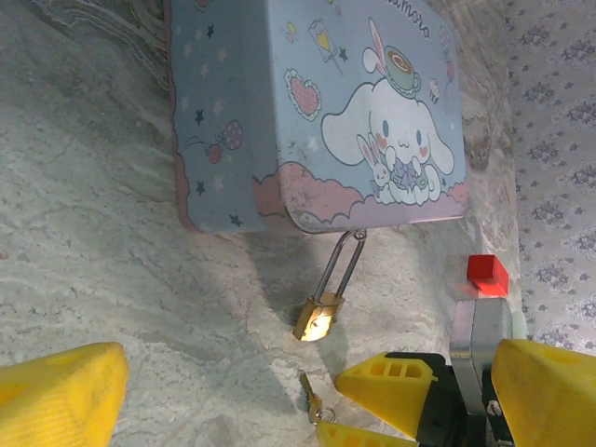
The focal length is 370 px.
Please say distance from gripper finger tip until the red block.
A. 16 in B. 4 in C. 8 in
A.

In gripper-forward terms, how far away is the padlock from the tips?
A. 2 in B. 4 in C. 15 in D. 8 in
B.

